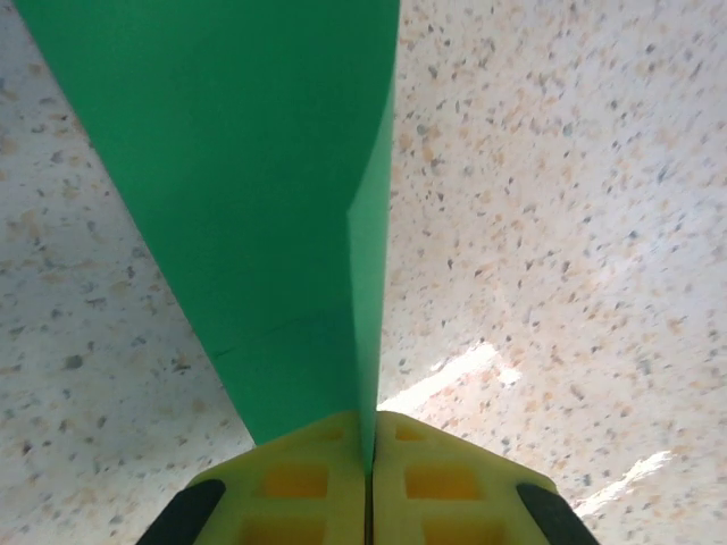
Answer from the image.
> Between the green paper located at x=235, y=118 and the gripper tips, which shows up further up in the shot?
the green paper located at x=235, y=118
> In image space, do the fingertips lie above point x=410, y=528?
yes
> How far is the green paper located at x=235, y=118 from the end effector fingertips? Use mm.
81 millimeters
